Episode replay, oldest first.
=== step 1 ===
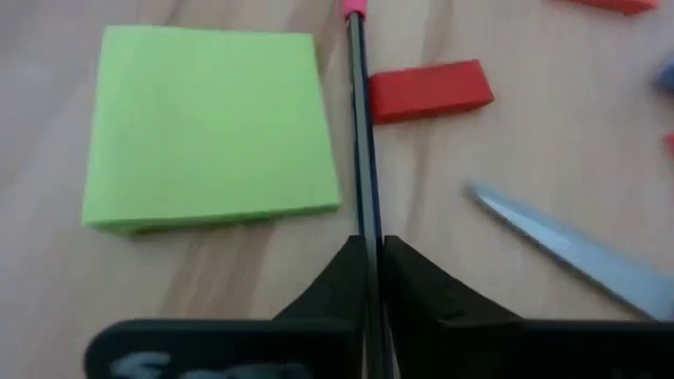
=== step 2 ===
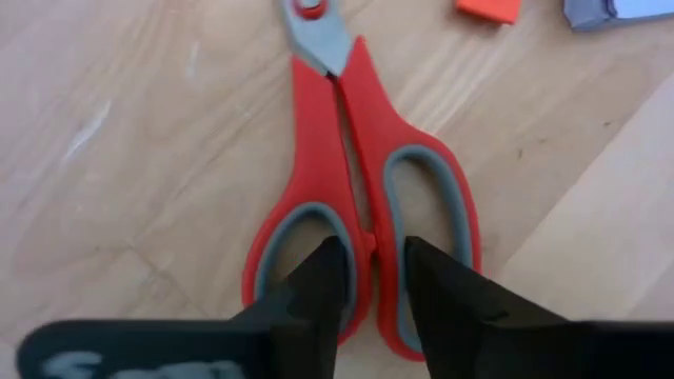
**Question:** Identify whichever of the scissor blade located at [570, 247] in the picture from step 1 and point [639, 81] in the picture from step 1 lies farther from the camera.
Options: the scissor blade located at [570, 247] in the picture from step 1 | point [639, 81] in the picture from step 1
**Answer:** point [639, 81] in the picture from step 1

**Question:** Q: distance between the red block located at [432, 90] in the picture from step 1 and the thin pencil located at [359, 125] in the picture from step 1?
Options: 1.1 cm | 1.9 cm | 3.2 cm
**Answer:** 3.2 cm

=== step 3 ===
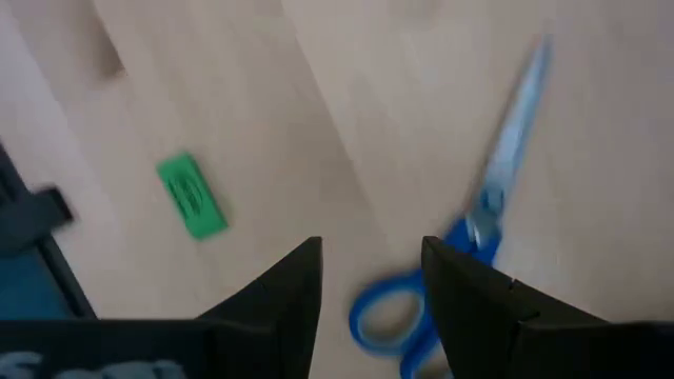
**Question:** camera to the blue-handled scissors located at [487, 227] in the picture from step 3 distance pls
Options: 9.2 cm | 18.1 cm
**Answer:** 18.1 cm

